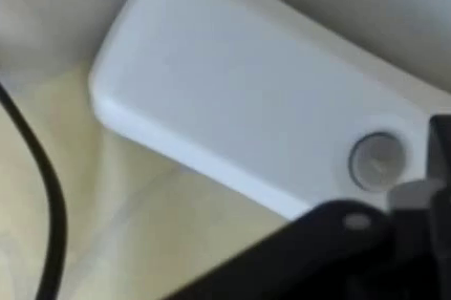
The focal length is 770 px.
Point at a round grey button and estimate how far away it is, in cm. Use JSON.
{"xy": [379, 162], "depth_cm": 18.5}
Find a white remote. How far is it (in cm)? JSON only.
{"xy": [251, 72], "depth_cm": 17.8}
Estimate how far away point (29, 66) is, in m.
0.183
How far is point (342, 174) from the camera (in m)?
0.183
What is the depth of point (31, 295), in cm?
20.1
